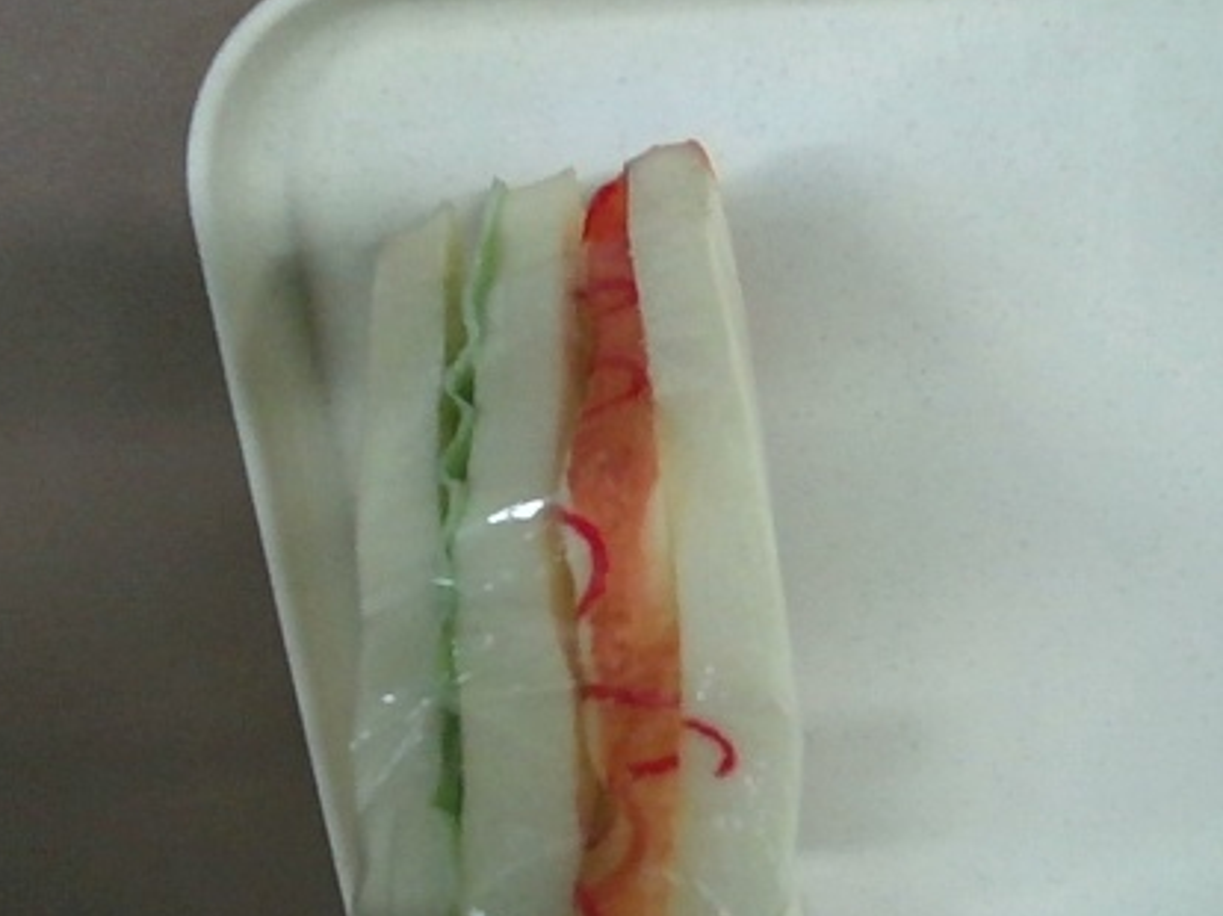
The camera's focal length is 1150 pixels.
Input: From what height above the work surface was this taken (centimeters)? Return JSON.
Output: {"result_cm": 19.3}
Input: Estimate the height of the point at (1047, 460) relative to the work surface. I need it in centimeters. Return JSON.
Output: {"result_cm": 0.0}
